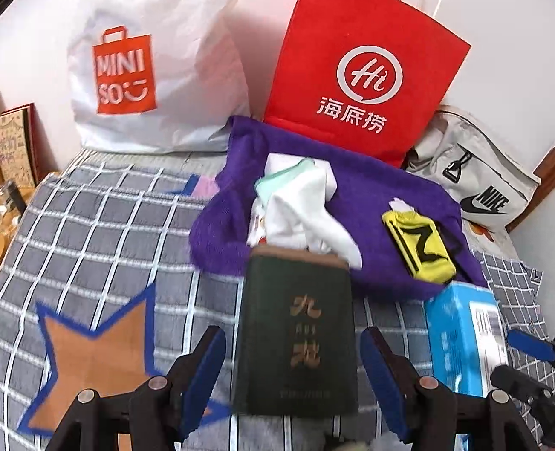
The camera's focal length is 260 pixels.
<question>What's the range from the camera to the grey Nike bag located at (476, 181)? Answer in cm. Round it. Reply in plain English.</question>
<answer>The distance from the camera to the grey Nike bag located at (476, 181) is 36 centimetres.</answer>
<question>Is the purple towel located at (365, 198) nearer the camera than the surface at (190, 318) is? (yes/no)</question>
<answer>no</answer>
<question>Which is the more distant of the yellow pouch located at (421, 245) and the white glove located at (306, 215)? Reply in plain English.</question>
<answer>Comparing the yellow pouch located at (421, 245) with the white glove located at (306, 215), the object at greater depth is the yellow pouch.</answer>
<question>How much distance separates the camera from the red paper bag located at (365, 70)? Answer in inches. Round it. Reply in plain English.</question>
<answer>The z-distance from the camera to the red paper bag located at (365, 70) is 11 inches.</answer>
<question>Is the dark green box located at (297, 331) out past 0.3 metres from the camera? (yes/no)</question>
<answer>no</answer>
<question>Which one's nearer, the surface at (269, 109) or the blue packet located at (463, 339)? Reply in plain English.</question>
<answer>Checking the surface at (269, 109) against the blue packet located at (463, 339), the one with less depth is the blue packet located at (463, 339).</answer>
